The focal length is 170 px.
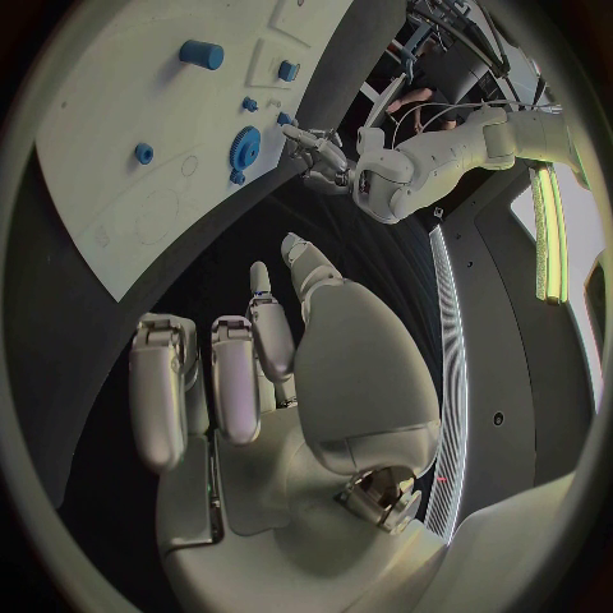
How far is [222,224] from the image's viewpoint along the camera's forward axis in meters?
0.337

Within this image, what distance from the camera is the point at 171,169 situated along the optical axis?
0.444 feet

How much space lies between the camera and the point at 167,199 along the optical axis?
156 mm

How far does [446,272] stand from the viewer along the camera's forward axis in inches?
64.40

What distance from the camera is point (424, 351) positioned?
1.069 meters

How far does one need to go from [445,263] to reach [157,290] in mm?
2570

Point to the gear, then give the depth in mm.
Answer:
(244, 146), 206 mm

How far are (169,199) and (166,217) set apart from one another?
0.021 m

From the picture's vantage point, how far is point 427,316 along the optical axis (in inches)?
49.18

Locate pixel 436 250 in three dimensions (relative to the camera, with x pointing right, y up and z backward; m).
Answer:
(1.859, 0.605, -1.907)

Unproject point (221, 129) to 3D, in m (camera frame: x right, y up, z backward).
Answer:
(-0.101, 0.179, -0.161)

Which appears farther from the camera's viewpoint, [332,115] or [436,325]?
[436,325]

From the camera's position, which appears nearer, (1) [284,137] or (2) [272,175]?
(1) [284,137]

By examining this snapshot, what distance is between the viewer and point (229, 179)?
9.75 inches

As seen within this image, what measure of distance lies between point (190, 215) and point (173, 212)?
1.54 inches

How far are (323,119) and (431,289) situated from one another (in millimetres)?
1697

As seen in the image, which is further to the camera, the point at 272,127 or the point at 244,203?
the point at 244,203

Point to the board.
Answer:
[115, 192]

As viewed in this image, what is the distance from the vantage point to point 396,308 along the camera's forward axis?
1.017 meters
